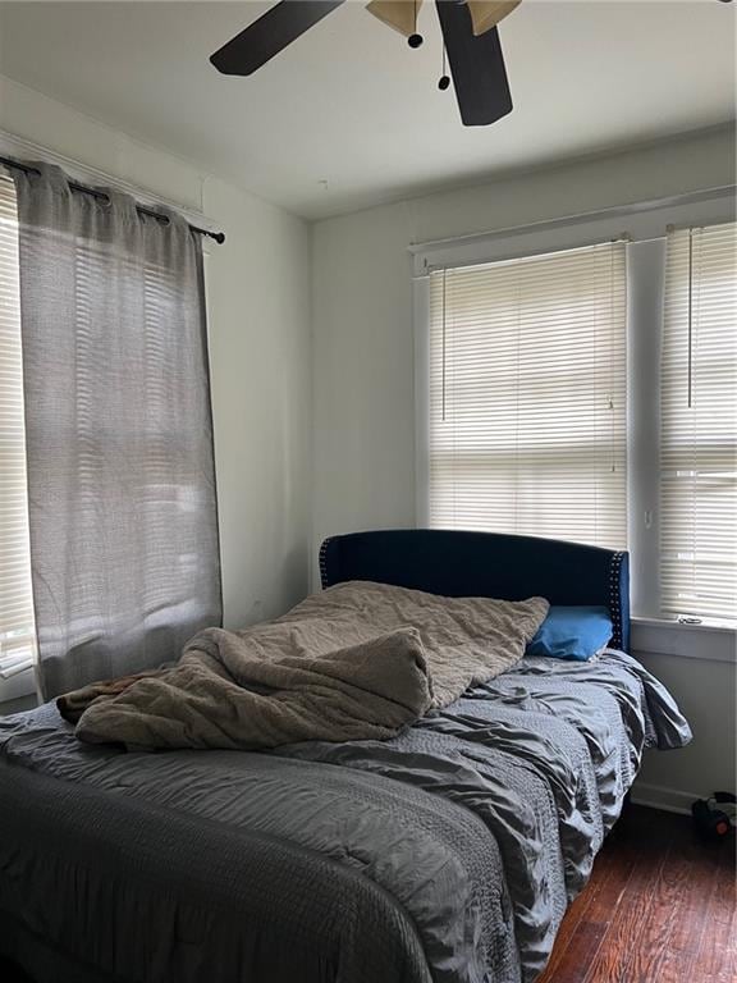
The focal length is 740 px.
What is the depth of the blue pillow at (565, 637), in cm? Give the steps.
Edges: (536, 632), (612, 637)
Physical size ≈ 28.3 cm
Size in pixels = √((612 − 536)² + (637 − 632)²) = 76 px
Distance from the camera = focal length × physical size ÷ size in pixels = 740 × 28.3 ÷ 76 = 275.6 cm
